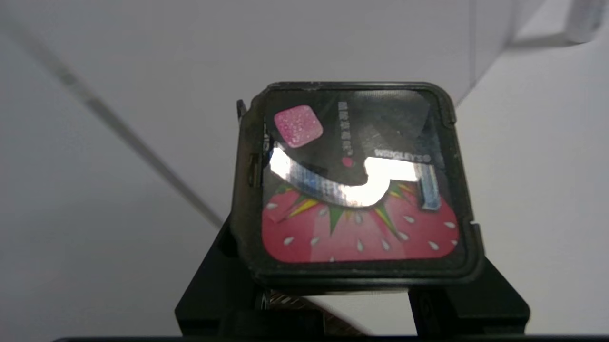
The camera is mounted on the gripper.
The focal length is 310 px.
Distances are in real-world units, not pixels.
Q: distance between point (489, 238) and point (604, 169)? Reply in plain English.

Close to 0.151 m.

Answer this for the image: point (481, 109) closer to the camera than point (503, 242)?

No

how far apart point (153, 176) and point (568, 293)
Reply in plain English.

About 0.421 m, straight-line.

